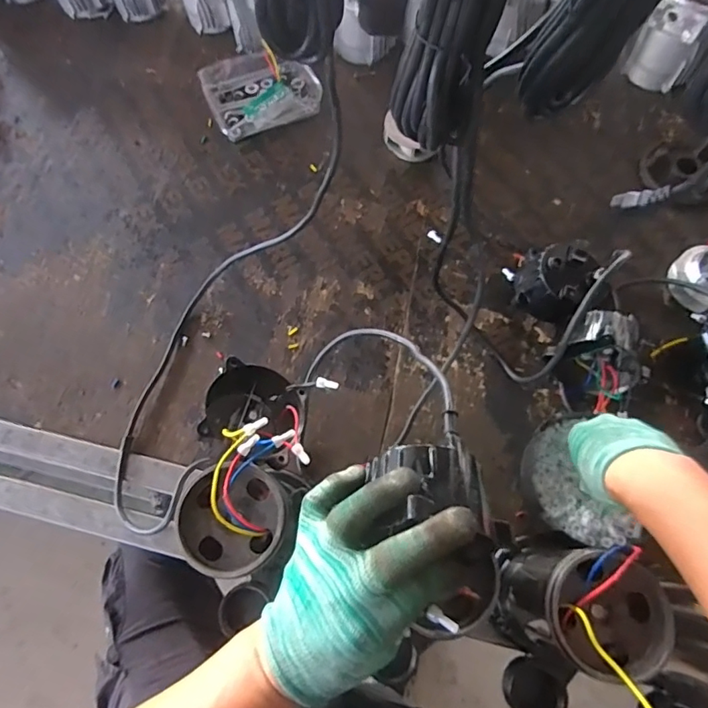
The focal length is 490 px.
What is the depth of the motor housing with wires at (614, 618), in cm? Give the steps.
Endpoints: (500, 583), (675, 640)
Actual size ≈ 17.2 cm
Size in the image = √((675 - 500)² + (640 - 583)²) = 184 px
Distance = focal length · actual size / size in the image = 490 · 17.2 / 184 = 45.8 cm
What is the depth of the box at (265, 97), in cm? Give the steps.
Endpoints: (209, 108), (315, 73)
Actual size ≈ 18.6 cm
Size in the image = √((315 - 209)² + (108 - 73)²) = 112 px
Distance = focal length · actual size / size in the image = 490 · 18.6 / 112 = 81.4 cm
